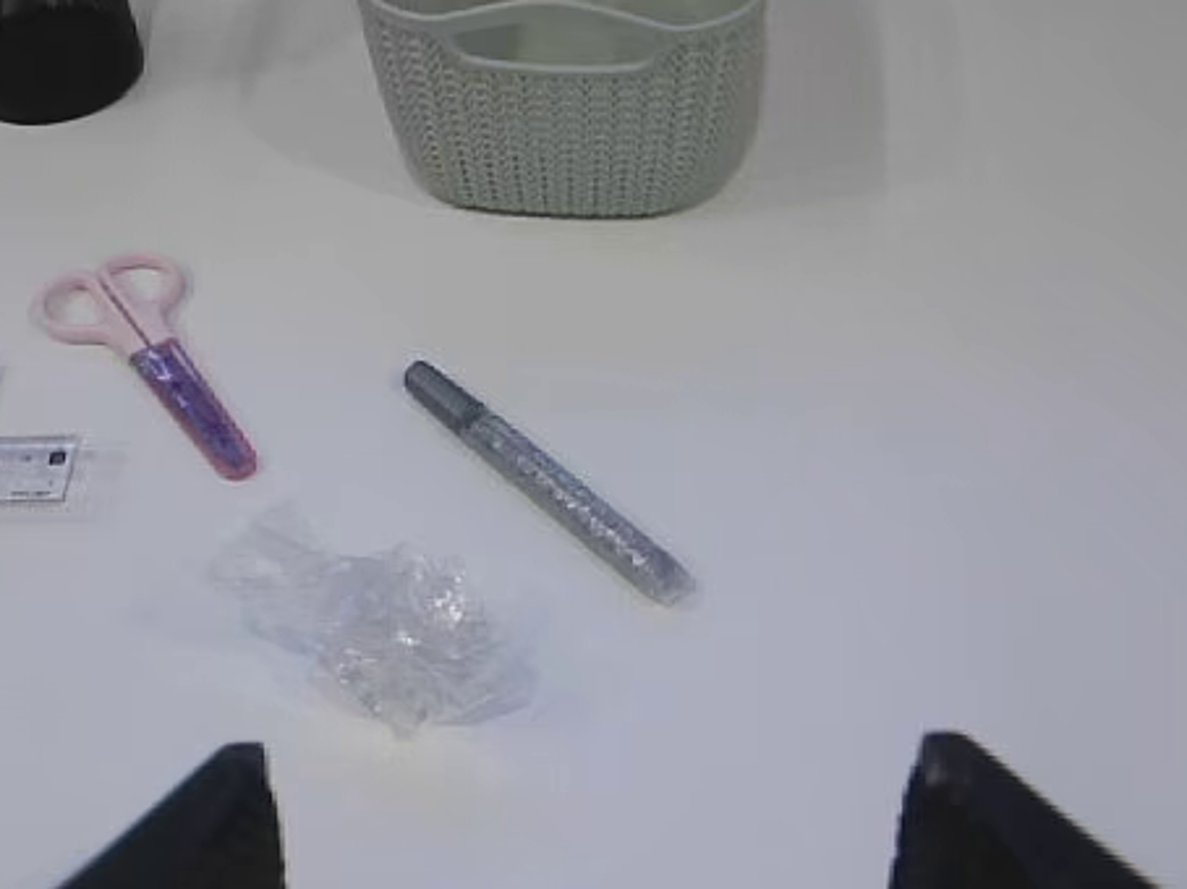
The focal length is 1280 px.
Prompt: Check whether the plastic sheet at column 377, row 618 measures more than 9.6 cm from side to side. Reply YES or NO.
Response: NO

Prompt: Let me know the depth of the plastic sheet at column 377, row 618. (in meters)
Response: 0.400 m

